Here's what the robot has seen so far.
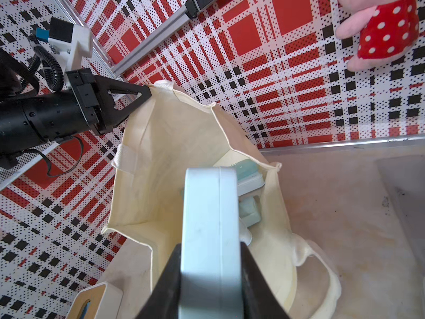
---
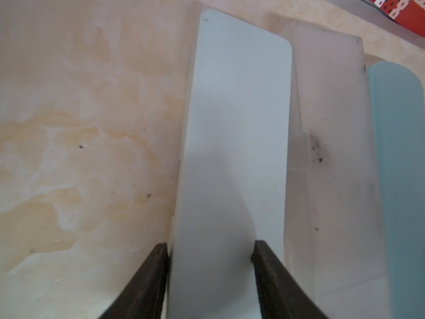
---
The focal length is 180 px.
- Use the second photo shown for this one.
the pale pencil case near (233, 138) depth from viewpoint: 9.7 cm
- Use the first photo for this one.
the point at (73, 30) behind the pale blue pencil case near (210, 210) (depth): 15.5 cm
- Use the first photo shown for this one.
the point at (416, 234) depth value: 30.5 cm
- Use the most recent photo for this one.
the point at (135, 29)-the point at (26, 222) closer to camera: The point at (26, 222)
